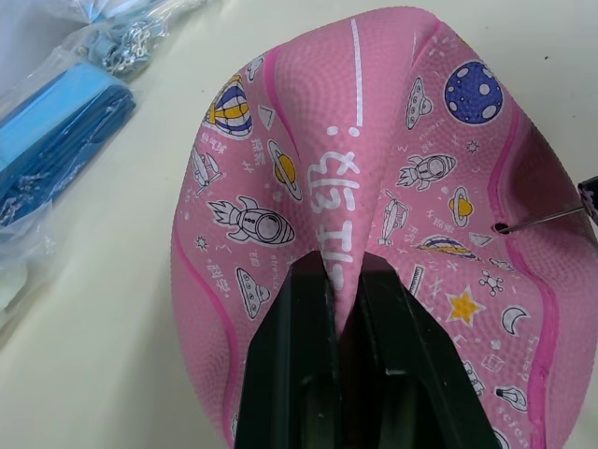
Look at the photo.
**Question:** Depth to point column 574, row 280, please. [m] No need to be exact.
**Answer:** Roughly 0.12 m.

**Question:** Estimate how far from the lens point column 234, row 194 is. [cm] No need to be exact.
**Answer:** Roughly 13 cm from the viewpoint.

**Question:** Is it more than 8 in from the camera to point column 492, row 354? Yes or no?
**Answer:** no

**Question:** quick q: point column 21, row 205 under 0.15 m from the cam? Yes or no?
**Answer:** no

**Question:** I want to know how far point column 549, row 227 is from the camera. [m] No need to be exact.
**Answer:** It's 0.13 m away.

